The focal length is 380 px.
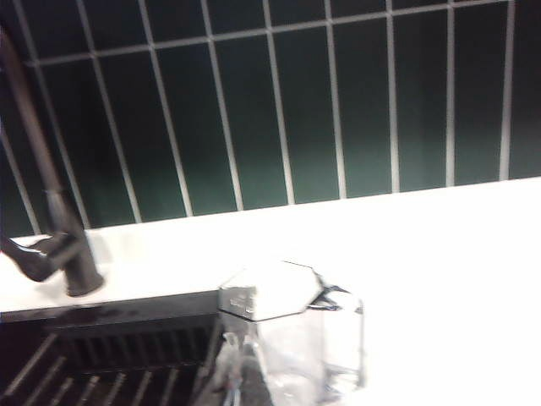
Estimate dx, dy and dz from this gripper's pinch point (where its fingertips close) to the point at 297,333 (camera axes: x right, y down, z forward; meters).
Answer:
(0.024, 0.051, 0.161)

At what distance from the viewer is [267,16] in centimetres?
49.1

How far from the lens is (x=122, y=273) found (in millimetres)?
556

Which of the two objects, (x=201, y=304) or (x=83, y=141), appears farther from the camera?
(x=83, y=141)

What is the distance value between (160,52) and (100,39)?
7.7 cm

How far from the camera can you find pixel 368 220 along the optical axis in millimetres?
565

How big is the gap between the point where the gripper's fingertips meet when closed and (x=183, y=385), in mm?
390

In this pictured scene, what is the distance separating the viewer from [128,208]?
0.572 metres

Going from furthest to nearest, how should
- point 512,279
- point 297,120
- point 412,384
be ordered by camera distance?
point 297,120 > point 512,279 > point 412,384

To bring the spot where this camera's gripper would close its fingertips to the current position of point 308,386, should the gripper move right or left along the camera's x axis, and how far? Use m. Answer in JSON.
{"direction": "right", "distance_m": 0.033}

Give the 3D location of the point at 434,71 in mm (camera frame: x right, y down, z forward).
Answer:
(211, -173, 513)

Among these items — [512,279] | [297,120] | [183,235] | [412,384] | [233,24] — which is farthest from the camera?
[183,235]

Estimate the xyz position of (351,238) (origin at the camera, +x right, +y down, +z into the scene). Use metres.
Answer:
(0.113, 0.054, 0.571)

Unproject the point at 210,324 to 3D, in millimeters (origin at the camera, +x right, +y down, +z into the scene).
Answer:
(-74, 138, 434)

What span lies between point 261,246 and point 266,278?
270 millimetres

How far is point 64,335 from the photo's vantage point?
440 mm

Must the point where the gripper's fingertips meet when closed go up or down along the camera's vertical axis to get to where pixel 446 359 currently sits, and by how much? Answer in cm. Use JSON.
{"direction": "down", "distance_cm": 9.7}

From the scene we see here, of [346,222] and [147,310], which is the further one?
[346,222]

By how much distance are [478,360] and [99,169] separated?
1.683 ft

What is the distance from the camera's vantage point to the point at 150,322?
43.4 cm

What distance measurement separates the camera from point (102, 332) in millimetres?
439

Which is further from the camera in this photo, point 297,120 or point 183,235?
point 183,235

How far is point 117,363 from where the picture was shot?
0.455m

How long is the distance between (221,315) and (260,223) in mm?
309

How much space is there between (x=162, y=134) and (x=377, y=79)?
30.3cm

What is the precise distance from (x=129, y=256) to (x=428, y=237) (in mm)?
439

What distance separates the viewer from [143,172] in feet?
1.821
